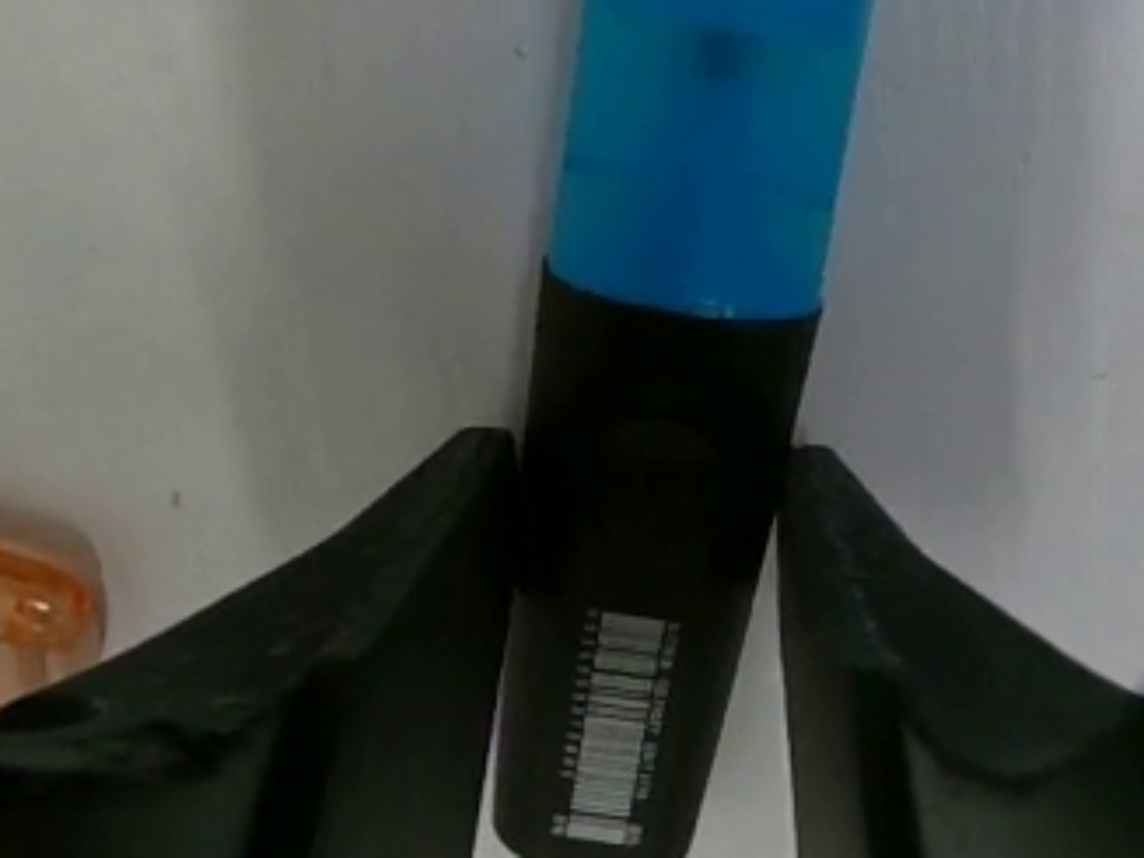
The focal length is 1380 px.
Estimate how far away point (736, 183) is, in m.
0.125
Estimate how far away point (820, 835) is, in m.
0.102
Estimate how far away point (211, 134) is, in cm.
14.0
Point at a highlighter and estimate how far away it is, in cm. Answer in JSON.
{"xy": [715, 78], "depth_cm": 12.3}
